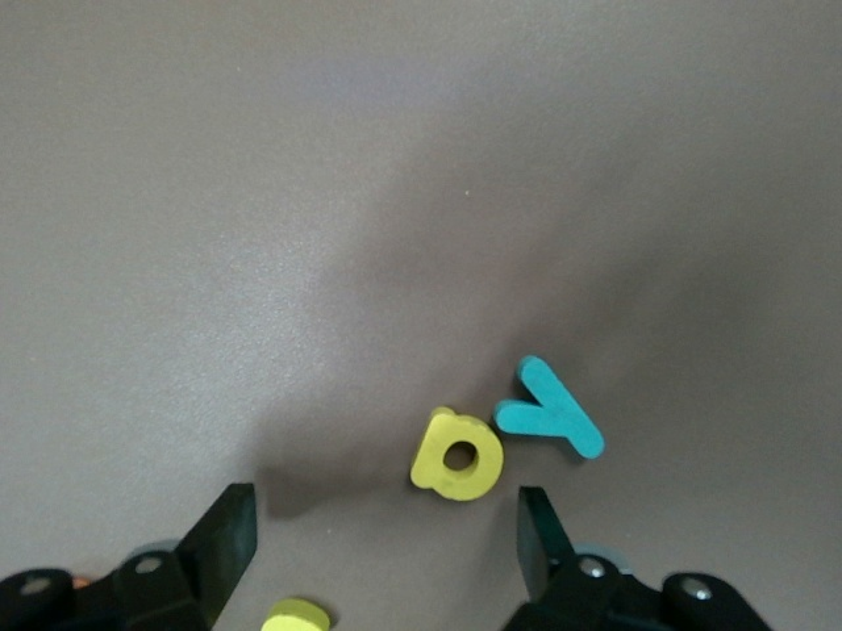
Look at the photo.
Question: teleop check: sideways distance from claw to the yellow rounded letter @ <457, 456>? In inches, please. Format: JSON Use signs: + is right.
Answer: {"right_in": 0.8}

